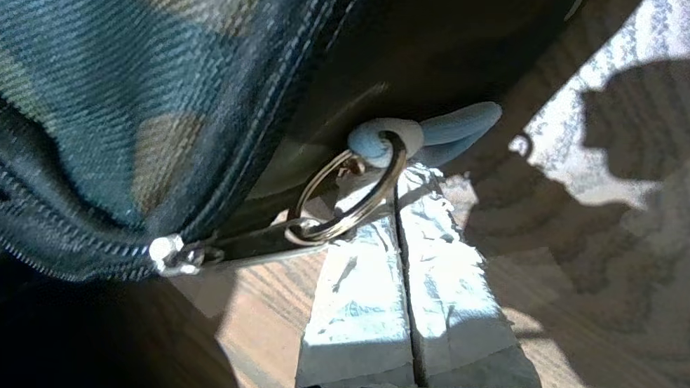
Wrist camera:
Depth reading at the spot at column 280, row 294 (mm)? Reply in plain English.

Seen from the camera, the spot at column 280, row 294 lies at a depth of 296 mm.

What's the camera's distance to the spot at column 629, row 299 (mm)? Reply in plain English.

The camera is separated from the spot at column 629, row 299 by 203 mm.

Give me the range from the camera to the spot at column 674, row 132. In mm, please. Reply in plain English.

From the look of it, the spot at column 674, row 132 is 179 mm from the camera.

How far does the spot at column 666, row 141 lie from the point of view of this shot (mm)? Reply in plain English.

Looking through the camera, the spot at column 666, row 141 is about 181 mm away.

